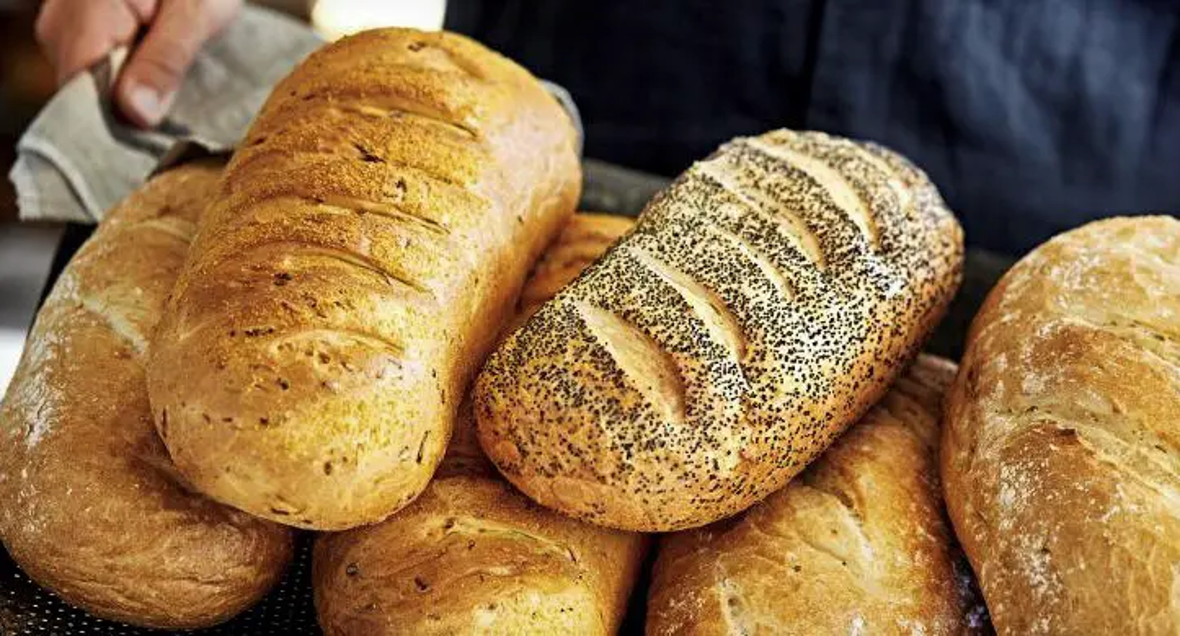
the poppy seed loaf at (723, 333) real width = 0.13 m.
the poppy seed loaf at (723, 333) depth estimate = 0.81 m.
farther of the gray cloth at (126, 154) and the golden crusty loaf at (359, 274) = The gray cloth.
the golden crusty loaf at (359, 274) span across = 0.14 m.
